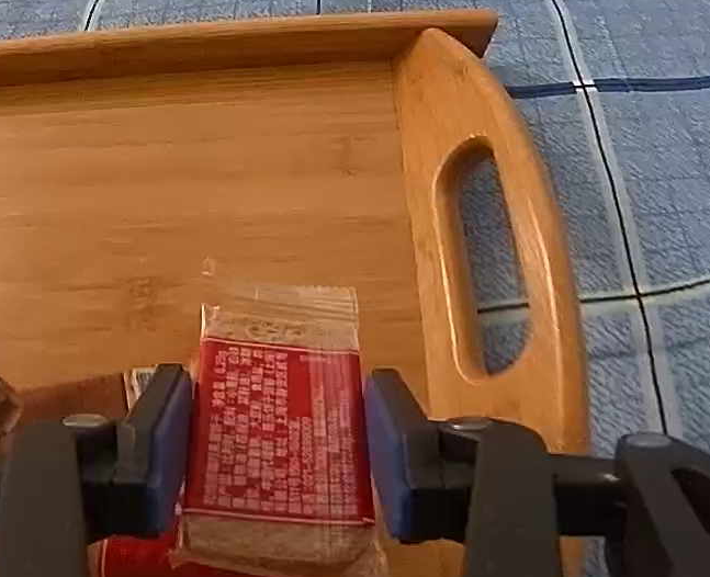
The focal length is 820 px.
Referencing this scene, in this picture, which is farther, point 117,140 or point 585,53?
point 585,53

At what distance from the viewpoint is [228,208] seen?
26.8cm

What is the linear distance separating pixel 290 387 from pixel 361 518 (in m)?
0.03

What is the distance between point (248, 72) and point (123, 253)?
0.10 metres

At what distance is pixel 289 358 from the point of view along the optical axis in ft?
0.49

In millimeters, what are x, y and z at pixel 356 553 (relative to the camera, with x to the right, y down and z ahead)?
(1, 44, 130)

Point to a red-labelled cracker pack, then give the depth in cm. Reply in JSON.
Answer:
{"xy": [281, 441], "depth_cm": 13.7}

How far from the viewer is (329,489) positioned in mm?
132

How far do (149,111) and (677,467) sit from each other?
0.847ft

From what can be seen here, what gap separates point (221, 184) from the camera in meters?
0.27

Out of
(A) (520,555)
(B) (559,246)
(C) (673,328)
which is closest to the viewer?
(A) (520,555)

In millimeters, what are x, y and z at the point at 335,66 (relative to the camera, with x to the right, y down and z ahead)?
(-7, -87, 313)

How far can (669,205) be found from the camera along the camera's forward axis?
26.4 centimetres

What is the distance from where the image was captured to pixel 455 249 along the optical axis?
245mm

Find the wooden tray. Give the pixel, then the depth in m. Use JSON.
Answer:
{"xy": [507, 123], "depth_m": 0.245}

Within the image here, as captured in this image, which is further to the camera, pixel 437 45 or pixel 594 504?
pixel 437 45

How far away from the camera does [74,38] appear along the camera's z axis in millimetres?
309

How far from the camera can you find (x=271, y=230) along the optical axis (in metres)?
0.26

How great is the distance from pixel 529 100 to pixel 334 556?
224 mm
